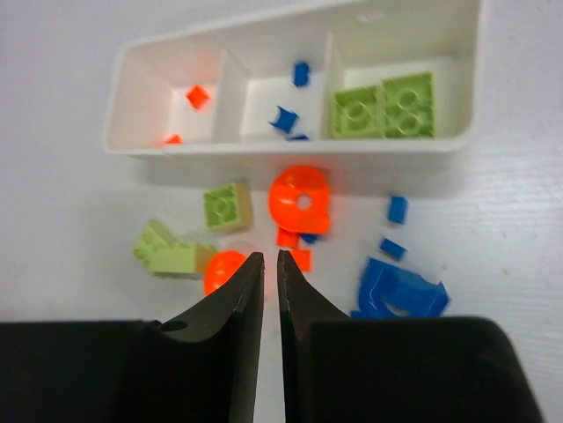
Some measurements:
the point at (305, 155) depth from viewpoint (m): 0.22
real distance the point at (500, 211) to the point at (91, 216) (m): 0.37
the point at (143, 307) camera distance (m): 0.32
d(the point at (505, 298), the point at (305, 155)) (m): 0.14
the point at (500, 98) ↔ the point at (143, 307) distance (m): 0.33
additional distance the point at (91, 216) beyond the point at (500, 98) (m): 0.15
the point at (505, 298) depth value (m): 0.20
